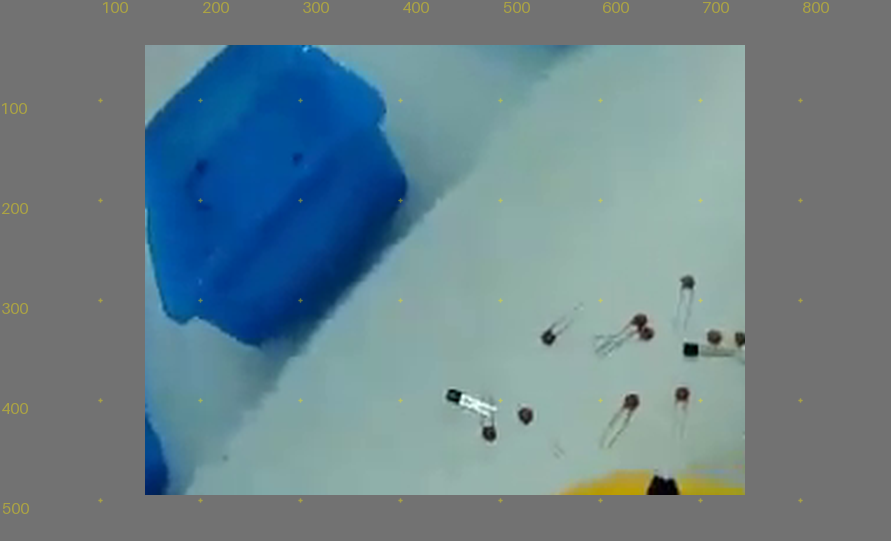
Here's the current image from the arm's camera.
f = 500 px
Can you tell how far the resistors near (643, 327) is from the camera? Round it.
17 cm
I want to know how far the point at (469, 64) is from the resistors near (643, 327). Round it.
18 cm
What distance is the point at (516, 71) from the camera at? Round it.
25 cm
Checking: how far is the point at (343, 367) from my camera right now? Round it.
21 cm
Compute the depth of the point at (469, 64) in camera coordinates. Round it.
27 cm
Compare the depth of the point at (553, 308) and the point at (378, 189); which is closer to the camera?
The point at (553, 308)
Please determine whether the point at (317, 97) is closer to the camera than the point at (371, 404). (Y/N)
N
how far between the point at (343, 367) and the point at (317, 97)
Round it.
17 cm
